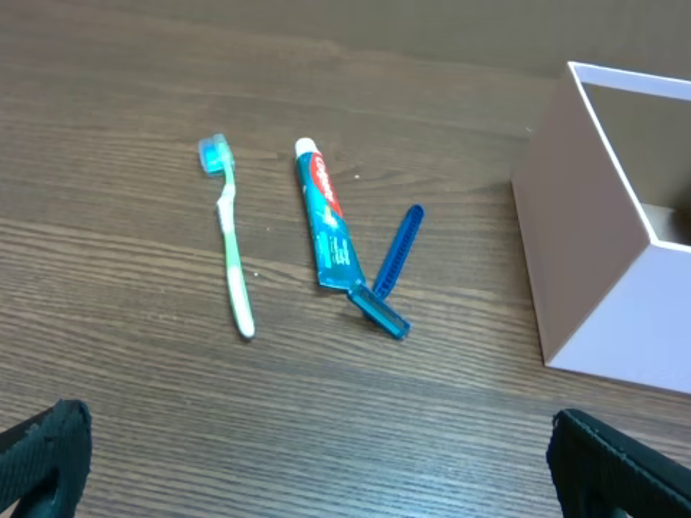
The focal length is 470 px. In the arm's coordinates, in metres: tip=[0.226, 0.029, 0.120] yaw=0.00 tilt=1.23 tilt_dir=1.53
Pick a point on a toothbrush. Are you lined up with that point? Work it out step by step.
Toothbrush: pixel (215, 151)
Going straight down, the gripper lands: below the image
Gap right in the image: about -0.073 m
Gap up in the image: about 0.276 m
Image right, in the arm's axes = (cos(yaw), sin(yaw)) = (cos(0.00), sin(0.00)) = (1.000, 0.000)
Image up, in the arm's axes = (-sin(yaw), cos(yaw)) = (0.000, 1.000)
Move = gap right * image right + gap up * image up = -0.073 * (1.000, 0.000) + 0.276 * (0.000, 1.000) = (-0.073, 0.276) m
Goal = tip + move = (0.226, 0.029) + (-0.073, 0.276) = (0.153, 0.305) m
Length of the move = sqrt((-0.073)^2 + 0.276^2) = 0.285 m
Lined up (within 0.02 m)? 0.285 >= 0.02, so no
